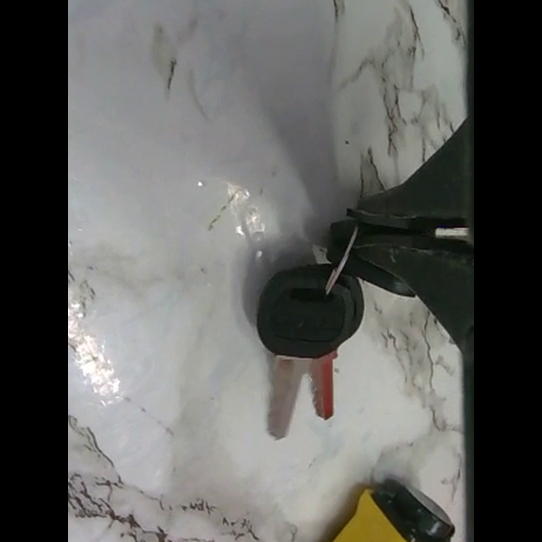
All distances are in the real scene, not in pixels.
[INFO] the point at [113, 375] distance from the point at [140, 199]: 47 millimetres
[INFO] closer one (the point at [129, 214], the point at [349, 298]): the point at [129, 214]
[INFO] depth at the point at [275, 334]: 156 millimetres
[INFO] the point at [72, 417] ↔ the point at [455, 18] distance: 157 millimetres
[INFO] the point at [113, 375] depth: 144 millimetres
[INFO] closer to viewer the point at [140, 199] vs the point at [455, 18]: the point at [140, 199]
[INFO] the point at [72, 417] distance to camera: 143 millimetres
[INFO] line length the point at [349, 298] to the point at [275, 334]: 23 millimetres
